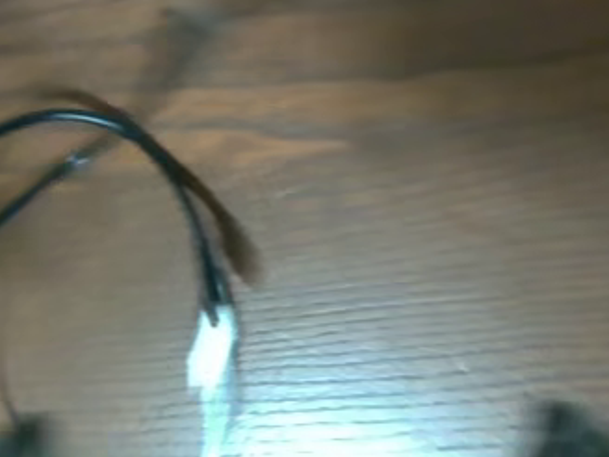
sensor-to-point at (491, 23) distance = 21 centimeters.
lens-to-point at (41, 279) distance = 24 centimeters.
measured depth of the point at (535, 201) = 20 centimeters.
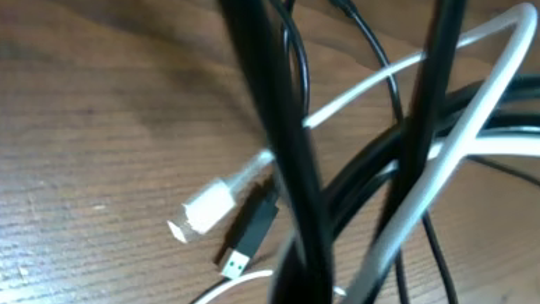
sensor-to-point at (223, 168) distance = 20 centimeters.
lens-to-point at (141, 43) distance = 18 centimeters.
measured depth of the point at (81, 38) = 17 centimeters.
